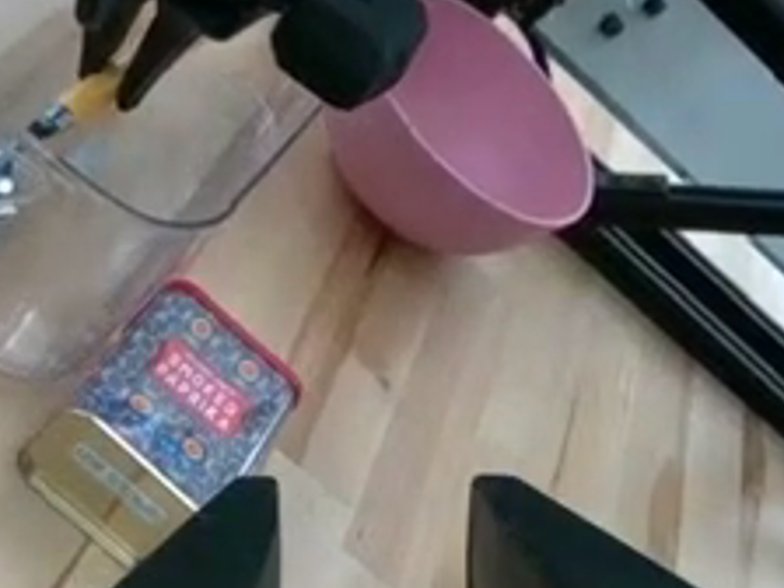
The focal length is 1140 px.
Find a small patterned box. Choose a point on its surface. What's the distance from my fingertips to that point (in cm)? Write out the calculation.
Where the fingertips would meet: at (384, 520), depth ≈ 11.0 cm
Small patterned box: at (173, 421), depth ≈ 37.4 cm
Ahead = object depth − fingertip depth = 37.4 − 11.0 = 26.4 cm
Right of the fingertips ≈ -4.5 cm
Down from the fingertips ≈ 1.4 cm
Straight-line distance = √(ahead² + right² + down²) = √(26.4² + (-4.5)² + 1.4²) = 26.8 cm
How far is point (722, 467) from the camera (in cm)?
65.6
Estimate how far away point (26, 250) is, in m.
0.43
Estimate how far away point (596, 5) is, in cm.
316.9
